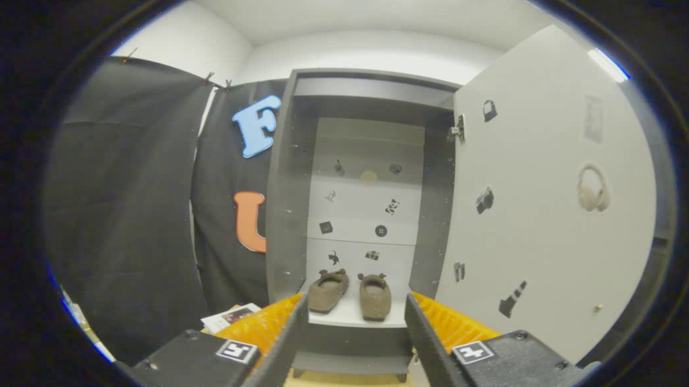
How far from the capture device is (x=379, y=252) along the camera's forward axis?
0.651m

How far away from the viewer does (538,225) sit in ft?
0.531

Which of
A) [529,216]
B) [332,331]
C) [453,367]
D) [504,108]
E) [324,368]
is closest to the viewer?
[453,367]

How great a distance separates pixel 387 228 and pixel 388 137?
0.334 metres

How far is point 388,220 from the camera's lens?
2.153 feet

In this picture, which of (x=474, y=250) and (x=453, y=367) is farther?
(x=474, y=250)

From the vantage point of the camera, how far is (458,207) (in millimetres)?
368

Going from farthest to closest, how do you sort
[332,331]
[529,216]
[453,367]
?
[332,331] > [529,216] > [453,367]

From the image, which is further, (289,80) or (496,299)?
(289,80)

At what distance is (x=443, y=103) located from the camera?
0.401 meters

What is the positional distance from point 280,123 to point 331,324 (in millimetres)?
499

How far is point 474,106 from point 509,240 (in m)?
0.272

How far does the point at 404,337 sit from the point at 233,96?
1.485 m

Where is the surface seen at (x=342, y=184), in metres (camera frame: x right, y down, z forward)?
(-0.006, -0.034, 0.674)

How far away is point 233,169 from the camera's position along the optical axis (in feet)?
3.076

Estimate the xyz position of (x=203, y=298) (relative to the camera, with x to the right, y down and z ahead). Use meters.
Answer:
(-0.803, 0.630, 0.878)

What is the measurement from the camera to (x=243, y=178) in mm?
929

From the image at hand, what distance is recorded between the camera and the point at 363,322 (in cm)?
40.3

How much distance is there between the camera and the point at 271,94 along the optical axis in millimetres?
963

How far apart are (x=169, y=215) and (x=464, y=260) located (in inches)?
45.00

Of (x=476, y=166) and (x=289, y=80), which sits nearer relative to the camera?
(x=476, y=166)

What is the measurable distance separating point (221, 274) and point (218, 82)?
1.260m

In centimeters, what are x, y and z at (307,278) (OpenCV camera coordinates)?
(-12.7, 31.7, 65.9)
